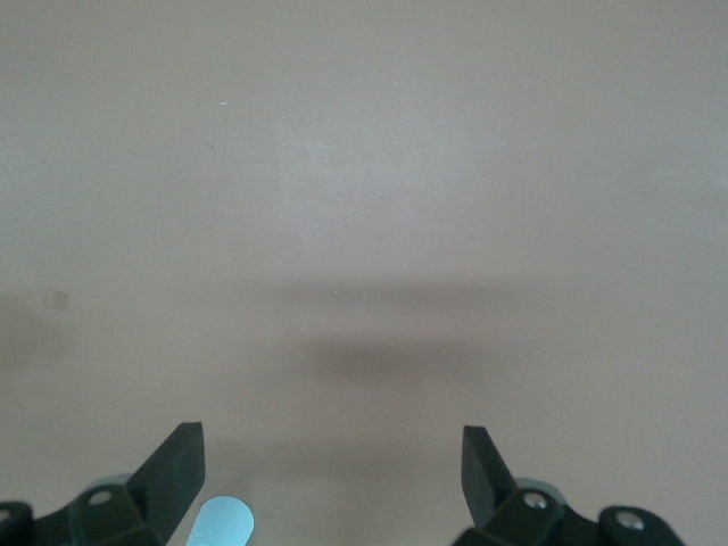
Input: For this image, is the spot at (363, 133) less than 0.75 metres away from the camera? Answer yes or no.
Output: Yes.
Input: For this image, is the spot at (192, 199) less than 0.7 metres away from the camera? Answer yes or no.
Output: Yes.
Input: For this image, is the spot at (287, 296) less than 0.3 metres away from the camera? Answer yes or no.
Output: No.
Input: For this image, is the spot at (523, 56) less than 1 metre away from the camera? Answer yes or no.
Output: Yes.
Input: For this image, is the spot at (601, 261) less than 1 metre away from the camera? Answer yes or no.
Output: Yes.
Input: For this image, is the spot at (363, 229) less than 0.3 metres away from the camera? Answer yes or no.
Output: No.
